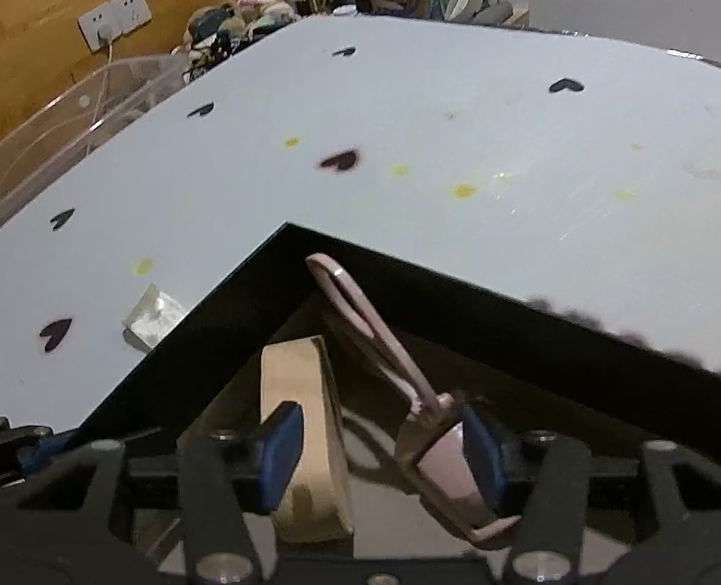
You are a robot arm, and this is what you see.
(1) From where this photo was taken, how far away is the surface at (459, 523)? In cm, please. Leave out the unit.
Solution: 18.8
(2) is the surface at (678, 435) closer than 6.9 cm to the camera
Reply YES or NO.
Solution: NO
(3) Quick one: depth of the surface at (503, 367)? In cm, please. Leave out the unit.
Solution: 20.6
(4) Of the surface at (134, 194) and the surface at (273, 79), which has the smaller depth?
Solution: surface at (134, 194)
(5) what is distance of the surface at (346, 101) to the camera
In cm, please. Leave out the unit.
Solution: 46.2
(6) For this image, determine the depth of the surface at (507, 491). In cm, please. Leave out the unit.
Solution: 8.7
